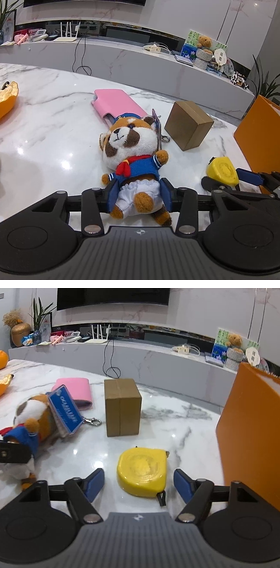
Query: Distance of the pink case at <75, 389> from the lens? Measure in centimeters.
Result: Roughly 26.7cm.
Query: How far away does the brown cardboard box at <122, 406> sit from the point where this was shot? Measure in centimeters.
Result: Roughly 18.6cm.
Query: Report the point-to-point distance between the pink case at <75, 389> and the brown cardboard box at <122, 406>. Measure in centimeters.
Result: Roughly 13.1cm.
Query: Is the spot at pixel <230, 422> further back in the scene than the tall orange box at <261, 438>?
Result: Yes.
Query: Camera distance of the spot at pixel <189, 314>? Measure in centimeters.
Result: Roughly 105.2cm.
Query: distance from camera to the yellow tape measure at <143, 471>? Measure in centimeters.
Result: Roughly 15.0cm.
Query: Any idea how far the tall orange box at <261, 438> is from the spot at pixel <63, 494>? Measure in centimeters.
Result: Roughly 15.8cm.
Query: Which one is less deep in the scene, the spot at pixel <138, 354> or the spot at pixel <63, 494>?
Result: The spot at pixel <63, 494>.
